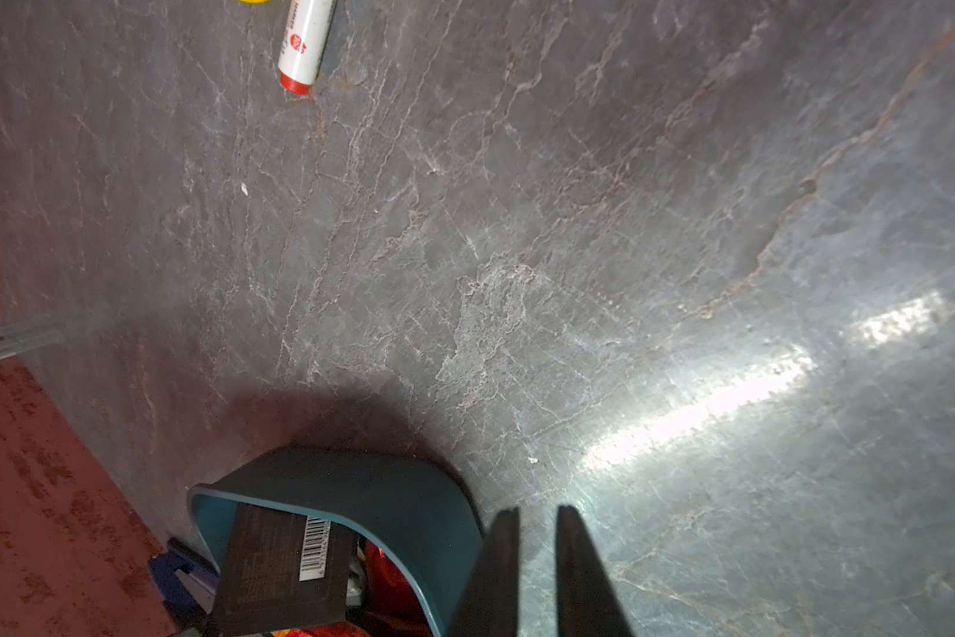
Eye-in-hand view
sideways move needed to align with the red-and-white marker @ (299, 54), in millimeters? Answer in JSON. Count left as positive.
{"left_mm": 114}
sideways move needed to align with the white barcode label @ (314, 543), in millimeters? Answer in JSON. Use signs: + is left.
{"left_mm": 154}
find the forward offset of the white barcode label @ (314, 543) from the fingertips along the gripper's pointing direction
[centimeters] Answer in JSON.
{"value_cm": 11.6}
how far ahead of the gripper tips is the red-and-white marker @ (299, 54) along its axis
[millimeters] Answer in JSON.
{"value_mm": 157}
